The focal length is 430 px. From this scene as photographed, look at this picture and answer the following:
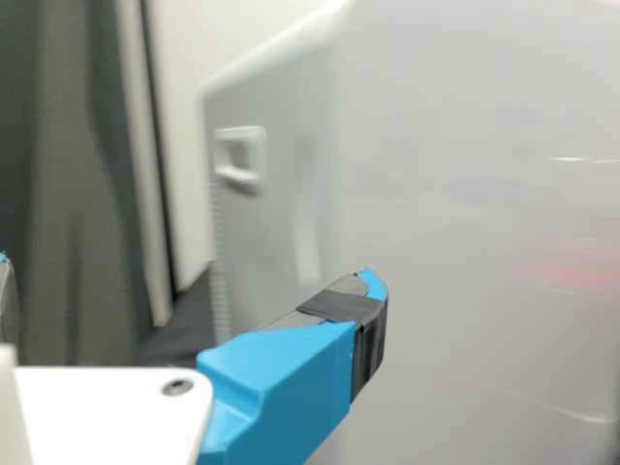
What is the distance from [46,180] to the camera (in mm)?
1142

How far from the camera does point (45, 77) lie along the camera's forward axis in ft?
3.761

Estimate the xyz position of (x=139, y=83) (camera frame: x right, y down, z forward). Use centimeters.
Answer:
(-54.7, -48.8, 142.0)

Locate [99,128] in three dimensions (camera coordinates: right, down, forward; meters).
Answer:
(-0.614, -0.312, 1.291)

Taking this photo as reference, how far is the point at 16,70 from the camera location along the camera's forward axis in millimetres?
1085

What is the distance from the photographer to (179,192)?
141.7 cm

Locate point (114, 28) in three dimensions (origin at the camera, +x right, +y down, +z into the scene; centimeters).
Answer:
(-59.0, -62.9, 134.4)

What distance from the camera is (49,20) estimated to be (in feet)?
3.802

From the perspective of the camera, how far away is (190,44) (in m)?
1.276

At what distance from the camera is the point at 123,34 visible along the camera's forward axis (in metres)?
1.372

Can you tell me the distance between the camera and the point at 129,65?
139.3cm

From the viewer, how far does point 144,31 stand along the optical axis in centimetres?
139.4
